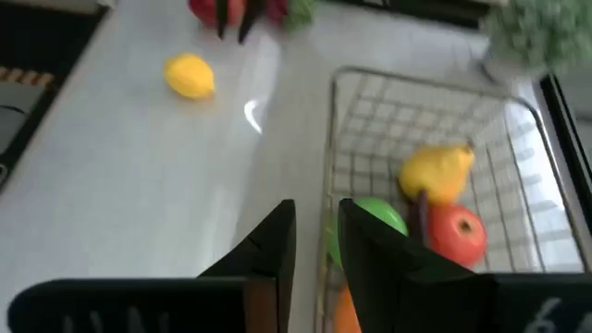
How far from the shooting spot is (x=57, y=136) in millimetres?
361

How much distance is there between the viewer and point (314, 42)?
479mm

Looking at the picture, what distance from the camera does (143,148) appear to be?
368 millimetres

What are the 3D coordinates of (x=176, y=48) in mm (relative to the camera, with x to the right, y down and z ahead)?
(-174, -170, 441)

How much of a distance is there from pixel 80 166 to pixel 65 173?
0.017 meters

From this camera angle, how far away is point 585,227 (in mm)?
389

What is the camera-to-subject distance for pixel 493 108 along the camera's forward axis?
0.461 metres

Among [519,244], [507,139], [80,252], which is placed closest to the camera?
[80,252]

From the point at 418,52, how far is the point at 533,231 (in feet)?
1.022

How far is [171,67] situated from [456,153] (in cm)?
34.4

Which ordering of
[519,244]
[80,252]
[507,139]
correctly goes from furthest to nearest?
[507,139] > [519,244] > [80,252]

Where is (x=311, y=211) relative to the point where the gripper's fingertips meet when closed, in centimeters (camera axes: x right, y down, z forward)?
(1.0, 3.8, 24.8)

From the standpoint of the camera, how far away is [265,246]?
0.070 meters

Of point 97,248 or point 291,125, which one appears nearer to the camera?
point 97,248

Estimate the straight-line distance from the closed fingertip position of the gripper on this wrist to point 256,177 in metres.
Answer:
0.265

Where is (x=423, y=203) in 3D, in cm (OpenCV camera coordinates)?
(13.5, 4.2, 31.3)

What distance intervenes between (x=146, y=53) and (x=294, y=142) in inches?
10.00

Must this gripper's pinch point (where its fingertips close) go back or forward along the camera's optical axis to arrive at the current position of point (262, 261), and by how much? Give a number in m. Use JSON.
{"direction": "back", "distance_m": 0.046}

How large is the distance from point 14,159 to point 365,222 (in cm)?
42.8

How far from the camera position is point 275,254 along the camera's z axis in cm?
6.6

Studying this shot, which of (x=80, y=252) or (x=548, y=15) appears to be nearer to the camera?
(x=80, y=252)

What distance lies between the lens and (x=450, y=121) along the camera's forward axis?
0.440 metres

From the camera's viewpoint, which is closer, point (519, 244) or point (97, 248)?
point (97, 248)

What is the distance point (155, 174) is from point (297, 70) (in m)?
0.245

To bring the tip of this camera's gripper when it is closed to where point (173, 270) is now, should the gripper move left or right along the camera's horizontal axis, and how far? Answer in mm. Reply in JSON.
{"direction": "left", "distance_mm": 136}

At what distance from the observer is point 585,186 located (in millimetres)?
404

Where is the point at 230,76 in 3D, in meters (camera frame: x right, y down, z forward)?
(-0.091, -0.125, 0.430)
